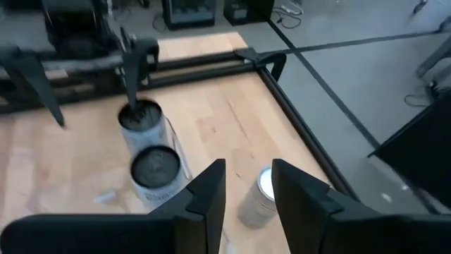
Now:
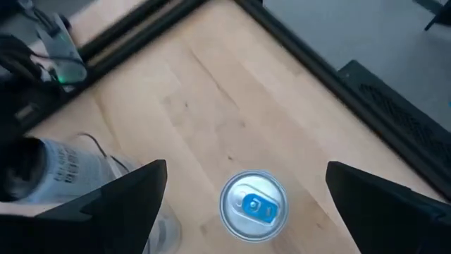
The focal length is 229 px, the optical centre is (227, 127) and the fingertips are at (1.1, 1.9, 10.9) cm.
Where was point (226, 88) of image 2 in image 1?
[245, 129]
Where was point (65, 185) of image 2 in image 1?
[157, 138]
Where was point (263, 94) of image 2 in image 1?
[270, 142]
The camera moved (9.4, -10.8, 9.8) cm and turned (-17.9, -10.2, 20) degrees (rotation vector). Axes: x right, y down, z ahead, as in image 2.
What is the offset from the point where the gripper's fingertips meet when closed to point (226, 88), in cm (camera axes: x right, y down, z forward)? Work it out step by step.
Same point in image 1: (245, 129)
Lens distortion: small
Without the rotation = (245, 129) rotated by (17.9, 10.2, -20) degrees = (275, 41)
Disparity in x = 275 - 226 = 49 px
Pixels from centre = 275 - 227 = 48 px
Depth = (focal length * move right - pixels from centre * move ahead) / disparity = (229 * 9.4 - 48 * 9.8) / 49 = (2152.6 - 470.4) / 49 = 1682.2 / 49 = 34.3 cm
Right of the camera = (x - centre x) * depth / focal length = (226 - 227) * 34.3 / 229 = -0.1 cm
Down from the camera = (y - centre y) * depth / focal length = (88 - 127) * 34.3 / 229 = -5.8 cm
From the fingertips = (right, down, depth) - fingertips = (-0.1, -5.8, 34.3) - (1.1, 1.9, 10.9) = (-1.2, -7.7, 23.4) cm
If I closed now, would that point be between the fingertips? no
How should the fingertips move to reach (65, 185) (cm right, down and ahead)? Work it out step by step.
Same point in image 1: (157, 138)
Lens distortion: small
Without the rotation = (157, 138) rotated by (17.9, 10.2, -20) degrees = (194, 84)
Disparity in x = 194 - 65 = 129 px
Pixels from centre = 194 - 227 = -33 px
Depth = (focal length * move right - pixels from centre * move ahead) / disparity = (229 * 9.4 - (-33) * 9.8) / 129 = (2152.6 - (-323.4)) / 129 = 2476 / 129 = 19.2 cm
Right of the camera: about -13.8 cm
Down from the camera: about 4.8 cm
From the fingertips = (right, down, depth) - fingertips = (-13.8, 4.8, 19.2) - (1.1, 1.9, 10.9) = (-14.9, 2.9, 8.3) cm
If I closed now, would that point be between the fingertips? no
